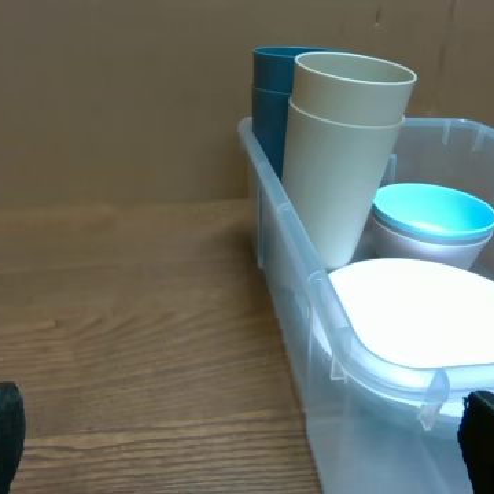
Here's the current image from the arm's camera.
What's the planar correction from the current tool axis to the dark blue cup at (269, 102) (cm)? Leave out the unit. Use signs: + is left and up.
(-2.1, 1.5)
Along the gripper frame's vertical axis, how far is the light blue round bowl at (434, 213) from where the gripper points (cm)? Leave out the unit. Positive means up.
-9.6
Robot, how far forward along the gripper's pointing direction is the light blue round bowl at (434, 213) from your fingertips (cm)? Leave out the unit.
35.4
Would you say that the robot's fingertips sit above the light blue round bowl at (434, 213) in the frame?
no
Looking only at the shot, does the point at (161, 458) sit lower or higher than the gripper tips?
lower
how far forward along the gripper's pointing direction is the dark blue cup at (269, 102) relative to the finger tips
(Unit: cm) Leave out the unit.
34.0
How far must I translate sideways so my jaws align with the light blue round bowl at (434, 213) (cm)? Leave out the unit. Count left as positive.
-19.2
